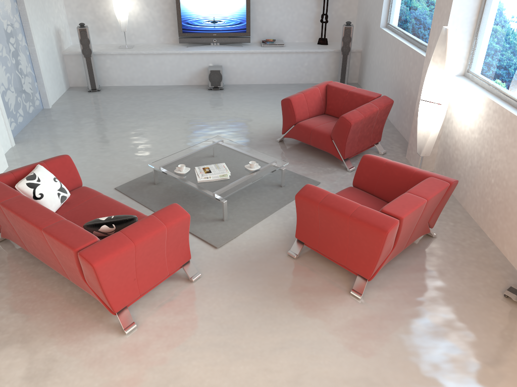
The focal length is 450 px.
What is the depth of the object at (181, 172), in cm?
490.4
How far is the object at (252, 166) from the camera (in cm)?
498.0
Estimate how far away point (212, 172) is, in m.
4.86
